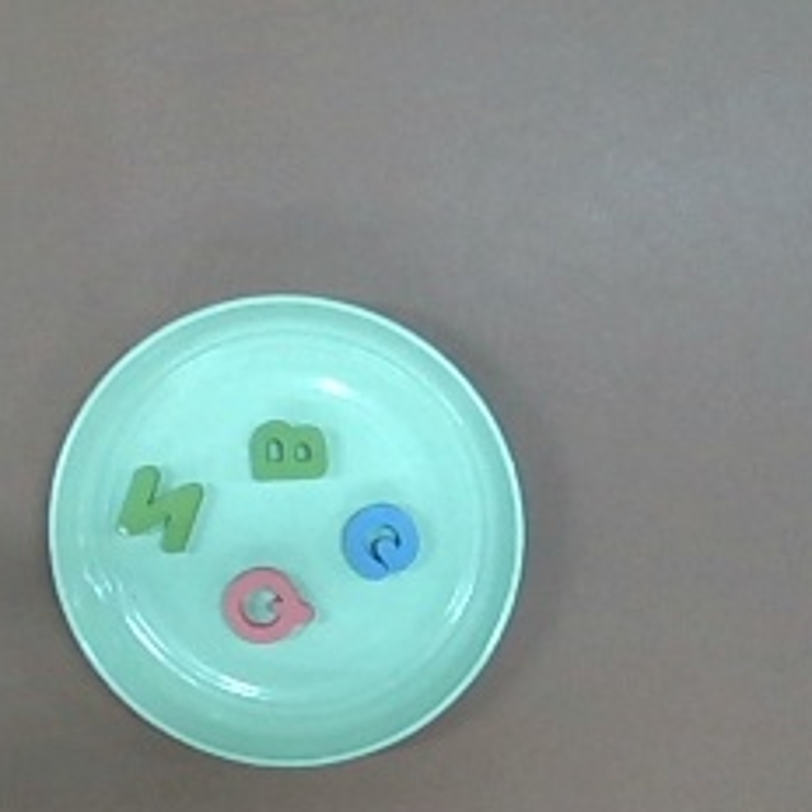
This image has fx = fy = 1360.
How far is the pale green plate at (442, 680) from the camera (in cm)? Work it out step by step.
Actual size: about 19.9 cm
Edges: (287, 295), (287, 768)
Size in pixels = 768 - 295 = 473 px
Depth = focal length * actual size / size in pixels = 1360 * 19.9 / 473 = 57.2 cm
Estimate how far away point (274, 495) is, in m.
0.584
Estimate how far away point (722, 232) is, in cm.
56.5
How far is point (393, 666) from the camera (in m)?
0.591
